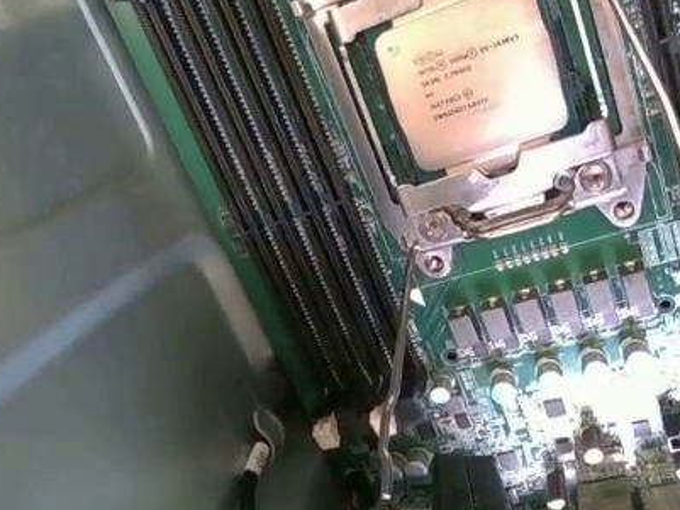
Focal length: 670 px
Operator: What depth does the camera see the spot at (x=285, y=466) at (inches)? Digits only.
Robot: 8.5
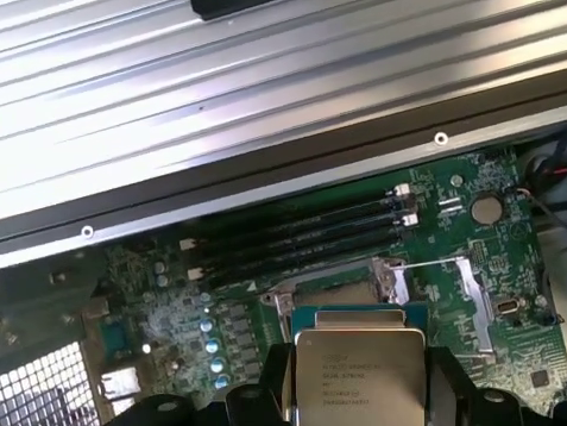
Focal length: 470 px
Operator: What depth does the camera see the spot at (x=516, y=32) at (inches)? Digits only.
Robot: 13.0
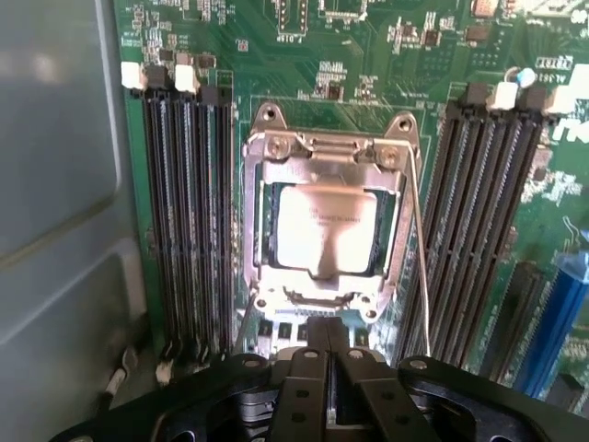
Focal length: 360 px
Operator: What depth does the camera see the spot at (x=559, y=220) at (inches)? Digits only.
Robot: 6.2
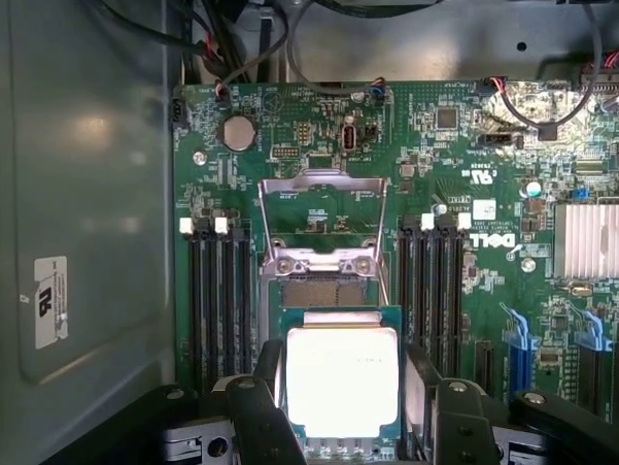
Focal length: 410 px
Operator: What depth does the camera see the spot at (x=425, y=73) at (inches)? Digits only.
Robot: 9.8
